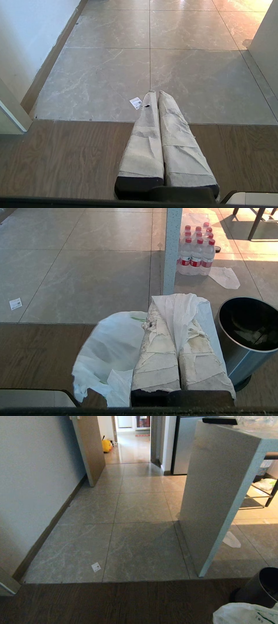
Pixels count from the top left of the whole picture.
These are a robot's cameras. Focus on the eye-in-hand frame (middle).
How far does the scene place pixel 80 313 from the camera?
3.185 ft

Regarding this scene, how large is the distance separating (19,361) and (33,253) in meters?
0.826

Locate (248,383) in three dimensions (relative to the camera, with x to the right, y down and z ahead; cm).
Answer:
(43.5, 28.6, 70.7)

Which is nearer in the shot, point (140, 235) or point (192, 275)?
point (192, 275)

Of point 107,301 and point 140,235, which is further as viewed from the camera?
point 140,235

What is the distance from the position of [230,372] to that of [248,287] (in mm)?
664

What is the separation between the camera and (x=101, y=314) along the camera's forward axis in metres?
0.961

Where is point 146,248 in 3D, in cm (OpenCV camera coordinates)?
(5.4, -44.8, 132.1)

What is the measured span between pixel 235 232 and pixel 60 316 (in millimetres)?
1419

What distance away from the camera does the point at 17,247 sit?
54.64 inches

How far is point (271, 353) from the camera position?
0.485 metres

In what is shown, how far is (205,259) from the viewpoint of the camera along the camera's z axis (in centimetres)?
102.6

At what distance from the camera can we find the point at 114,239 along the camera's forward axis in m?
1.416

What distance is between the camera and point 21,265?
4.114 feet

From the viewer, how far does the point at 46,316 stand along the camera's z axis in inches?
38.04

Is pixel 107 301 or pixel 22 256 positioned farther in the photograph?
pixel 22 256

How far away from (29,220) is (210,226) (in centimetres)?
148.2
